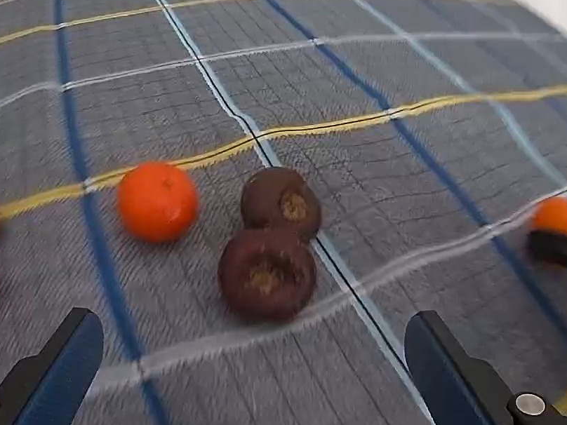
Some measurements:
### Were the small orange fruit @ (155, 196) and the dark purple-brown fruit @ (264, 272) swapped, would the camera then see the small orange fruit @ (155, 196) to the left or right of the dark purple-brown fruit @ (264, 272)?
Right

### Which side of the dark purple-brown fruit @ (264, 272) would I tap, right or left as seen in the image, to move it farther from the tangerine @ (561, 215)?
Right

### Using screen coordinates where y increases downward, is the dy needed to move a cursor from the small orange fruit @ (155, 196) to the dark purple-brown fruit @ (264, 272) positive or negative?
Positive

